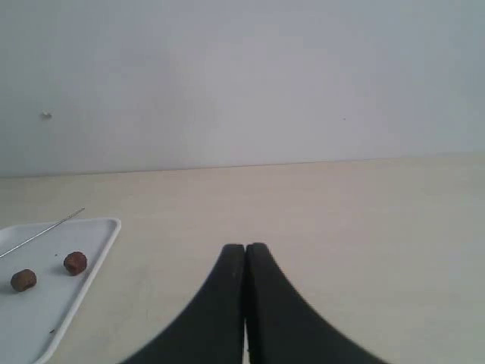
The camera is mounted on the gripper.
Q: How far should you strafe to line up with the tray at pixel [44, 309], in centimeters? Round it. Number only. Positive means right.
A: -21
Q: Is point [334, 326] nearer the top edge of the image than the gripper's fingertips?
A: No.
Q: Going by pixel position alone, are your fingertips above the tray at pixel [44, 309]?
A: Yes.
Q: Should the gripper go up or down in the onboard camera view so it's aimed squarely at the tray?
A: down
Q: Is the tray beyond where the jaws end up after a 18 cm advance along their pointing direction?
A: Yes.
